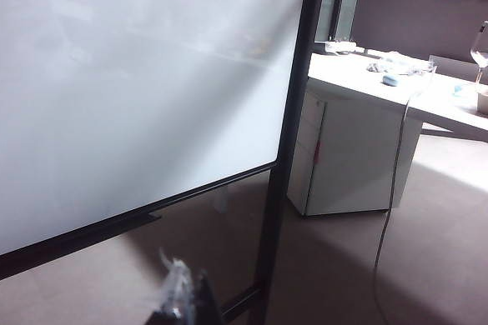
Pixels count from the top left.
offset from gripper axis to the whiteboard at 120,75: left by 12.7 cm, down by 8.4 cm
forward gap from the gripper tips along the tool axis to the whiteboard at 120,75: 38.0 cm
